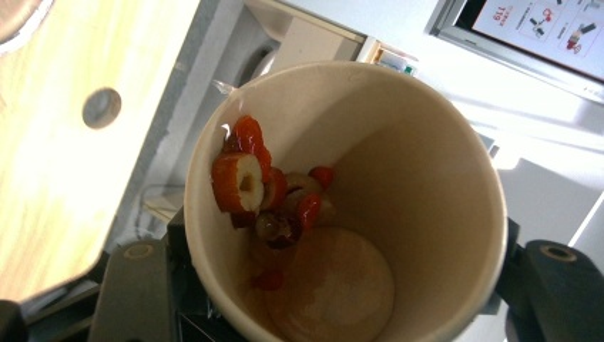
Do you think the surface at [435, 130] or the surface at [589, 76] is closer to the camera? Use a full sentence.
Answer:
Of the surface at [435, 130] and the surface at [589, 76], the one in front from the camera's view is the surface at [435, 130].
camera to the surface at [63, 77] distance pls
Use a full sentence.
Answer:
The range from the camera to the surface at [63, 77] is 28.4 centimeters.
distance camera the surface at [599, 163]
Use a full sentence.
Answer:
From where the picture was taken, the surface at [599, 163] is about 148.7 centimeters away.
How far away does the surface at [576, 50] sit from the point where this was shot? Use a full sentence.
Answer:
In camera coordinates, the surface at [576, 50] has a depth of 116.0 centimeters.
Guess how far the surface at [245, 123] is from the lens. Use a full sentence.
Answer:
The surface at [245, 123] sits 8.8 centimeters from the camera.
